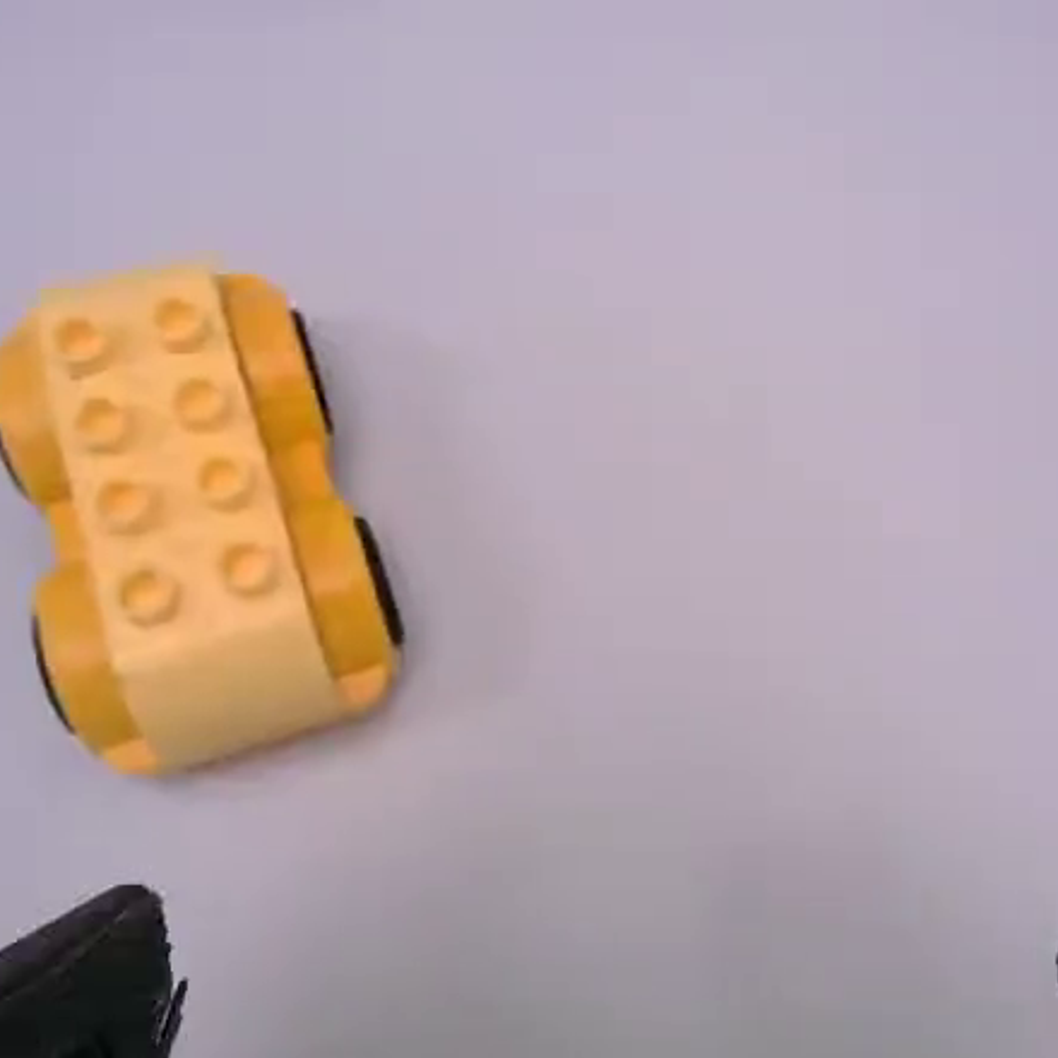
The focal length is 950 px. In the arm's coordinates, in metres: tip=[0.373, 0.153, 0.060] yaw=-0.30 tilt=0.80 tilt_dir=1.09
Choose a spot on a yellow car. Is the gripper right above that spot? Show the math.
Yellow car: at (215, 607)
Going straight down, the gripper lands at: (534, 922)
Gap right in the image: about -0.058 m
Gap up in the image: about 0.050 m
Image right, in the arm's axes = (cos(yaw), sin(yaw)) = (cos(-0.30), sin(-0.30)) = (0.955, -0.296)
Image up, in the arm's axes = (-sin(yaw), cos(yaw)) = (0.296, 0.955)
Move = gap right * image right + gap up * image up = -0.058 * (0.955, -0.296) + 0.050 * (0.296, 0.955) = (-0.041, 0.065) m
Goal = tip + move = (0.373, 0.153) + (-0.041, 0.065) = (0.332, 0.218) m
Length of the move = sqrt((-0.041)^2 + 0.065^2) = 0.077 m
Lined up (within 0.02 m)? 0.077 >= 0.02, so no
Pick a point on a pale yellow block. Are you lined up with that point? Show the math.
Pale yellow block: at (176, 510)
Going straight down, the gripper lands at: (534, 922)
Gap right in the image: about -0.067 m
Gap up in the image: about 0.066 m
Image right, in the arm's axes = (cos(yaw), sin(yaw)) = (cos(-0.30), sin(-0.30)) = (0.955, -0.296)
Image up, in the arm's axes = (-sin(yaw), cos(yaw)) = (0.296, 0.955)
Move = gap right * image right + gap up * image up = -0.067 * (0.955, -0.296) + 0.066 * (0.296, 0.955) = (-0.044, 0.083) m
Goal = tip + move = (0.373, 0.153) + (-0.044, 0.083) = (0.329, 0.236) m
Length of the move = sqrt((-0.044)^2 + 0.083^2) = 0.094 m
Lined up (within 0.02 m)? 0.094 >= 0.02, so no
